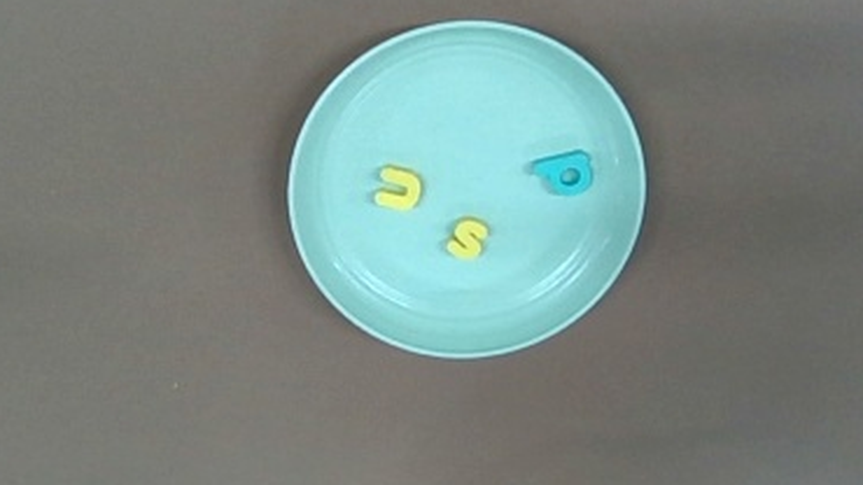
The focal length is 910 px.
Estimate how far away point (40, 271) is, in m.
0.524
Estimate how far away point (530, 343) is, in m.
0.534
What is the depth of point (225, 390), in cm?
55.9
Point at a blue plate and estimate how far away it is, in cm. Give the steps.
Location: (467, 173)
Opposite edges: (290, 190), (644, 190)
Span in the image = 644 - 290 = 354 px
Physical span ≈ 19.7 cm
Depth = focal length × physical span / span in the image = 910 × 19.7 / 354 = 50.6 cm
